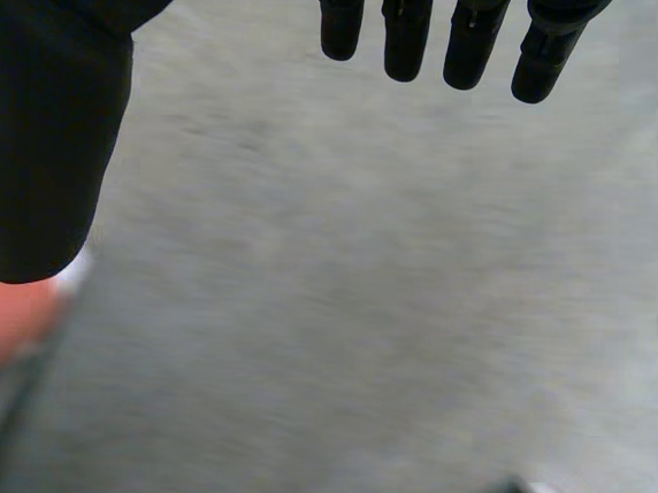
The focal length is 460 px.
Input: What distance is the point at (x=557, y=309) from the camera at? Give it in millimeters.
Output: 839
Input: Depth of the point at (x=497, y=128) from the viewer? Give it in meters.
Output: 0.676
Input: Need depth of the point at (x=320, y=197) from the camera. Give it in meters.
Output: 0.650
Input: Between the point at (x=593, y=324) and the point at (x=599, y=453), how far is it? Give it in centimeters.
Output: 37.4
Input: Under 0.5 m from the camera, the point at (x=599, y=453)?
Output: Nope
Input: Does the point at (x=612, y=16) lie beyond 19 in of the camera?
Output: Yep
